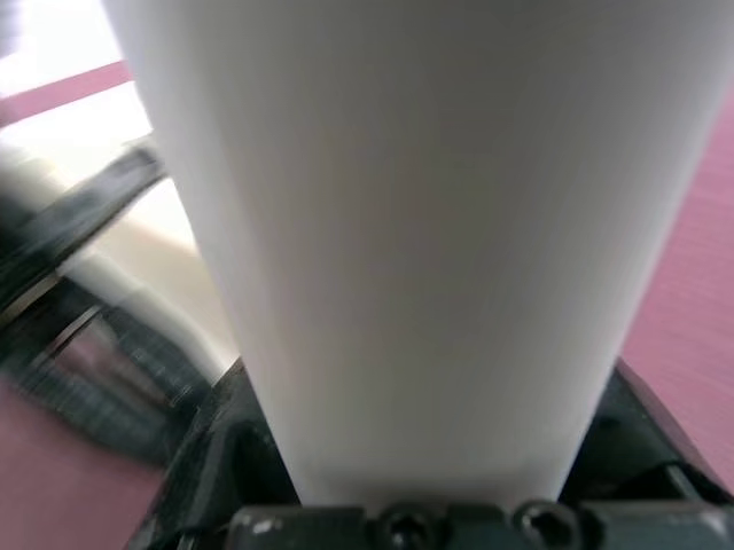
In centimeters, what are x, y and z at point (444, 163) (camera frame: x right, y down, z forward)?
(0.6, -0.9, 3.8)

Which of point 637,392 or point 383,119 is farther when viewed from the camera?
point 637,392

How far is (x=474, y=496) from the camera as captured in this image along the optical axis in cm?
6.6

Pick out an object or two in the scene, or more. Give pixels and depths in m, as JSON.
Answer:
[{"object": "leg", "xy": [400, 229], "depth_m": 0.042}]

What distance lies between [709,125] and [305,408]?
0.054 meters

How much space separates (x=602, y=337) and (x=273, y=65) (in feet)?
0.151

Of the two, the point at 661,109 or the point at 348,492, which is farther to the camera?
the point at 348,492

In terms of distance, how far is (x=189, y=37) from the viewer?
0.038m

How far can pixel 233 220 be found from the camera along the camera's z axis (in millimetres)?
47

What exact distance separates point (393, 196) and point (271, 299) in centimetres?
2.0

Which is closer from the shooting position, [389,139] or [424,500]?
[389,139]

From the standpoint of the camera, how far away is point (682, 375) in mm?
156

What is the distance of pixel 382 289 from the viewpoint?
0.046m

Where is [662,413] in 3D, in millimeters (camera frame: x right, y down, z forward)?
(43, 21, 67)

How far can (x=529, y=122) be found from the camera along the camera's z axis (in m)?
0.037

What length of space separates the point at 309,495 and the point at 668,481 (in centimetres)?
4.9

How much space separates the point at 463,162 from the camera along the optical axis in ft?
0.125

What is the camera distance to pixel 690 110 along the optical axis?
0.040 metres
